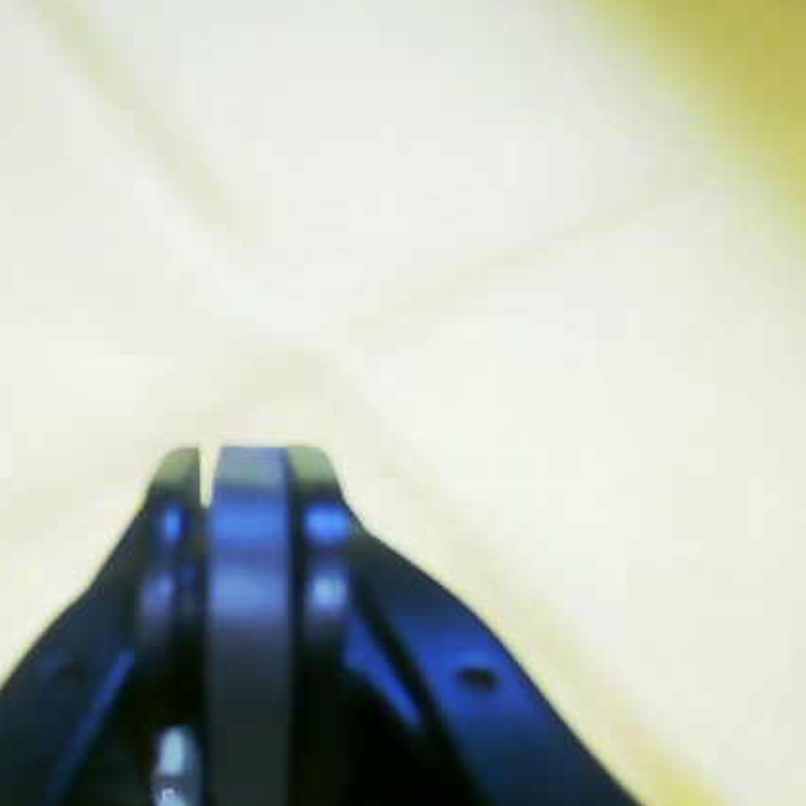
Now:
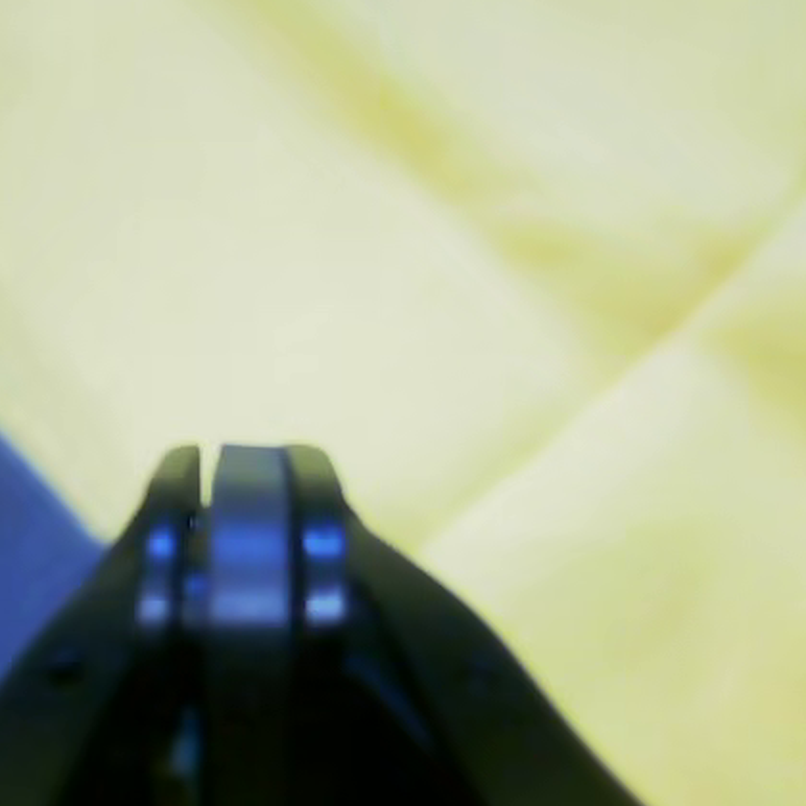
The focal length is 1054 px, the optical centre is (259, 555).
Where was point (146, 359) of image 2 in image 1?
out of view
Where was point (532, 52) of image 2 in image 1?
[760, 746]
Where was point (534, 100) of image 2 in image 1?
[765, 781]
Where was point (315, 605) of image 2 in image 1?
on the gripper
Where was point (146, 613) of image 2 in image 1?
on the gripper
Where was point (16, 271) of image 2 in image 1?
out of view
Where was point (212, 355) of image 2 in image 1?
out of view
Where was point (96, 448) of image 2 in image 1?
out of view
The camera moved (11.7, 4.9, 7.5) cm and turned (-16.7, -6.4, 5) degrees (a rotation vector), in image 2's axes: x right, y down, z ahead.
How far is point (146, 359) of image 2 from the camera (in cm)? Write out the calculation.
In image 1: out of view, so can't triangulate
Depth ≈ 17.7 cm
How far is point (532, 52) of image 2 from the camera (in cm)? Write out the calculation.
In image 1: (760, 746)
Lens distortion: small
Corrected for the turn = (760, 746) rotated by (16.7, 6.4, -5) degrees = (913, 386)
Shift in x = 913 - 532 = 381 px
Pixels from centre = 913 - 259 = 654 px
Depth = (focal length × move right - pixels from centre × move ahead) / shift = (1054 × 11.7 - 654 × 7.5) / 381 = (12331.8 - 4905) / 381 = 7426.8 / 381 = 19.5 cm
